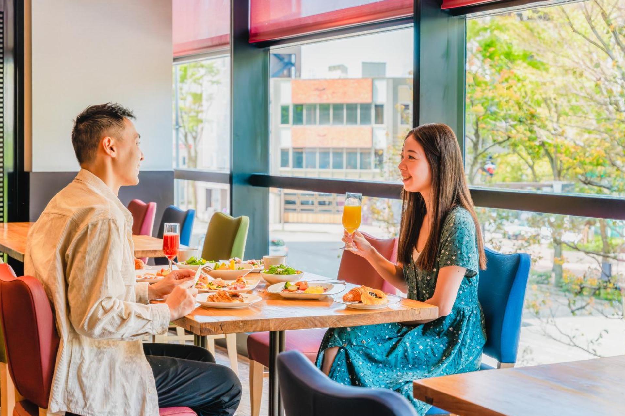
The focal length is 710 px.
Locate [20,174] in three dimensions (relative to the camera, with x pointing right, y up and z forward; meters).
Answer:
(-2.23, 0.26, 5.44)

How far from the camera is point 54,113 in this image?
539cm

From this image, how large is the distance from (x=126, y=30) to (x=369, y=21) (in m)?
2.47

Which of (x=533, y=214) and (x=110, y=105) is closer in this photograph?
(x=110, y=105)

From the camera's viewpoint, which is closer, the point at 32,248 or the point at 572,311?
the point at 32,248

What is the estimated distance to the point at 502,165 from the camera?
11.3 ft

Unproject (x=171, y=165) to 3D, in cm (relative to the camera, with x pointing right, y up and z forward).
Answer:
(-118, 35, 599)

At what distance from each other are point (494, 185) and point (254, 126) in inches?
88.6

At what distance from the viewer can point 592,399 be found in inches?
55.2

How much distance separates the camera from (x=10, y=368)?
84.1 inches

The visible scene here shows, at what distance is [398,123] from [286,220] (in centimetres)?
136

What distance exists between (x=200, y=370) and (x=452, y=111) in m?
1.93

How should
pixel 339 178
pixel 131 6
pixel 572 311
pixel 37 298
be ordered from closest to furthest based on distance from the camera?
pixel 37 298 < pixel 572 311 < pixel 339 178 < pixel 131 6

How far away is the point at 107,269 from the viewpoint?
1974mm

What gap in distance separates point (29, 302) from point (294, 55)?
339cm

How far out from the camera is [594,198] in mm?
2913

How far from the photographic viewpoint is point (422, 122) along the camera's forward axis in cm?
351

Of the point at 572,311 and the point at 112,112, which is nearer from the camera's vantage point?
the point at 112,112

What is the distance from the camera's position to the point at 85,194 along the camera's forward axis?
6.96 feet

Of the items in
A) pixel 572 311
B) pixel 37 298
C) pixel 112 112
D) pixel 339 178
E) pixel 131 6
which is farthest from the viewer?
pixel 131 6

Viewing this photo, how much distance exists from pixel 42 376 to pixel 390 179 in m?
2.52

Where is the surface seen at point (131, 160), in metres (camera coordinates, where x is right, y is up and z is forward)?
(-0.58, 0.16, 2.30)

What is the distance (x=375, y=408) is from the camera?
1.06m
